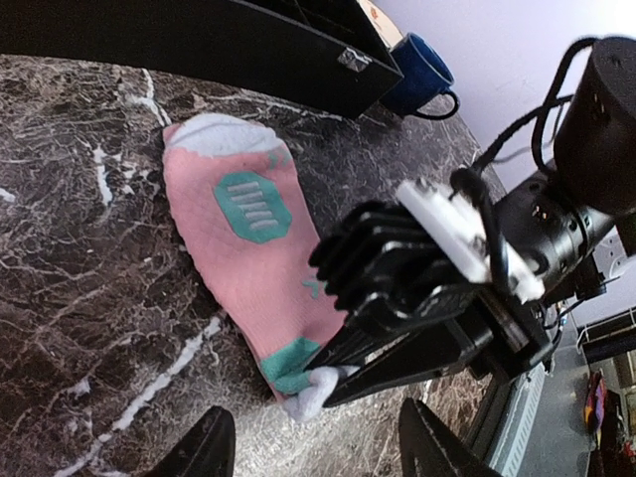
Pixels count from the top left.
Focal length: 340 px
Question: Suppose both were swapped for identical balls at the same spots. Which ball would appear tinier, the blue mug or the pink sock near 239,211?
Answer: the blue mug

Question: After a horizontal flip of the picture, would the blue mug sit further to the left or right than the pink sock near 239,211?
Answer: left

Question: Which way, leftward or rightward in the camera's view, must the pink sock near 239,211 be slid to knock into the blue mug?
Answer: rightward

